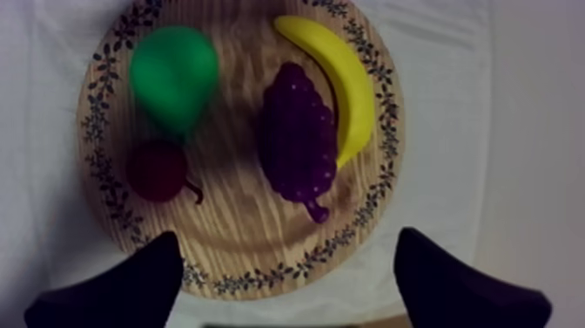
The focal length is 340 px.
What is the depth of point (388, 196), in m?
0.345
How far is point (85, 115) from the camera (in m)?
0.219
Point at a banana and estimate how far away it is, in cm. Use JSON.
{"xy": [313, 37], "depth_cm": 26.8}
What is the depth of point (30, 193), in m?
0.212
